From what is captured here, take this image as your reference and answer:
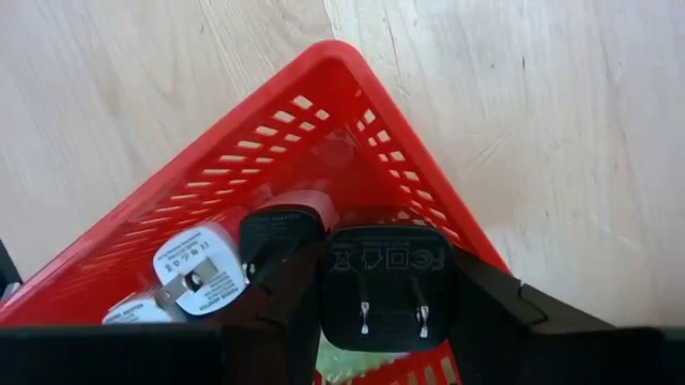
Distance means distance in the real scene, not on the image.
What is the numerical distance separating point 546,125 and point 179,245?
0.14 m

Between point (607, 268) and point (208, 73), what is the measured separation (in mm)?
188

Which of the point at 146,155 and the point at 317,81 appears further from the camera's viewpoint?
the point at 146,155

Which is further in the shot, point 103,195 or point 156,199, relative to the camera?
point 103,195

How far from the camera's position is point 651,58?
0.13 meters

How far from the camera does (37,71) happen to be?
15.1 centimetres

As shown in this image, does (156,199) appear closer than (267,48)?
Yes

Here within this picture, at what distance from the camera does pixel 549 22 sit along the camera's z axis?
0.433ft

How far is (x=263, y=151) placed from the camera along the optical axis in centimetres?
12.3

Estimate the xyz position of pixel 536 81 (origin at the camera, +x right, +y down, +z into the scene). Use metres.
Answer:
(0.076, -0.045, 0.136)

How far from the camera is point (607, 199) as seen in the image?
14.2cm

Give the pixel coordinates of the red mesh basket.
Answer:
[321, 107]

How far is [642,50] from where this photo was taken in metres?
0.13

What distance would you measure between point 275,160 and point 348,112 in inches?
1.35

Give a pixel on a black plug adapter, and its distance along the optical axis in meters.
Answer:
(385,305), 0.081 meters

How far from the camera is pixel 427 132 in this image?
5.61 inches

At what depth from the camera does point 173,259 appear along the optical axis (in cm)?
11.1

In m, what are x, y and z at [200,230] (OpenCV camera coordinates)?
(-0.044, 0.011, 0.107)

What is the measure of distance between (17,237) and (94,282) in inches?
2.81
